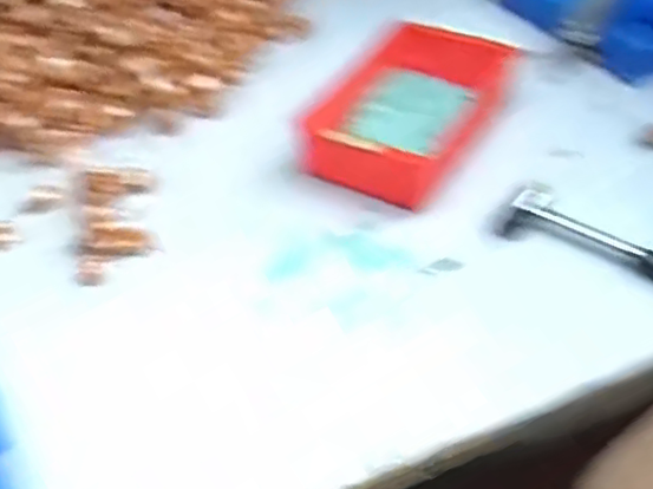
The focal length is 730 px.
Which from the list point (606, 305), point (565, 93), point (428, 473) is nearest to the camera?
point (428, 473)

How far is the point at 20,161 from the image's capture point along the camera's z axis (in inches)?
28.86

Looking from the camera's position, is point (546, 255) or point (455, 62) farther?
point (455, 62)

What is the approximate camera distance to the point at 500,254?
2.083 ft

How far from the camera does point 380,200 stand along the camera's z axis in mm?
660

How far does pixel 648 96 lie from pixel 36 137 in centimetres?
60.6

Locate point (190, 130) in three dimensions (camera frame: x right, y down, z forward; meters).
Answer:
(-0.140, -0.115, 0.748)

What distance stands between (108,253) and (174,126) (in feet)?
0.645

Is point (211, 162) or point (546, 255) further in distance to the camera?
point (211, 162)

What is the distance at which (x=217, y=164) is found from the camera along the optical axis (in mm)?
744

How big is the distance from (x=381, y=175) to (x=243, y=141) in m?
0.187

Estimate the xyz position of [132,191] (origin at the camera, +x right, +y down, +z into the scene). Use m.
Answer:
(-0.181, -0.048, 0.668)

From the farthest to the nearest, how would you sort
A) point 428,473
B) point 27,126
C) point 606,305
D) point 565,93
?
point 565,93 → point 27,126 → point 606,305 → point 428,473

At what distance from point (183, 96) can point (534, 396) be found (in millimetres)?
450

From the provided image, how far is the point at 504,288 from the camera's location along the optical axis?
64.2cm

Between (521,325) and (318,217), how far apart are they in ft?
0.654

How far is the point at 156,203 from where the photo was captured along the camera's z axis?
65.8 cm

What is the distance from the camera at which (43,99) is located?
2.306 ft

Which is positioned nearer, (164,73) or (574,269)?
(574,269)

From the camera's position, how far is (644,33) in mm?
783

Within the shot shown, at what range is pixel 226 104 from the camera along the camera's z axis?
2.536ft

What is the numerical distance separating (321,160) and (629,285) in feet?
0.889

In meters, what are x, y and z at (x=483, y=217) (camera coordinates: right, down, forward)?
(0.132, -0.020, 0.644)
